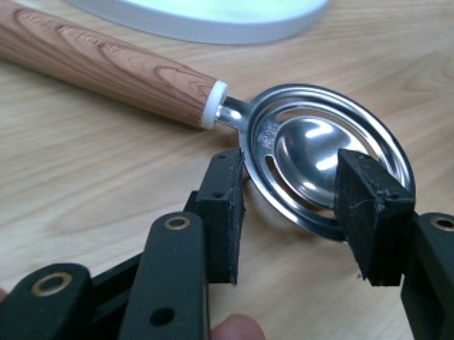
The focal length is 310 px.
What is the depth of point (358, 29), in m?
0.200
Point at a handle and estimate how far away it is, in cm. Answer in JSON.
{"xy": [85, 58], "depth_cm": 10.1}
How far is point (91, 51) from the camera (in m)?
0.102
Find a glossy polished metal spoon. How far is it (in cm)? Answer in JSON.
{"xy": [300, 122], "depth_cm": 11.5}
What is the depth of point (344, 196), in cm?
9.1
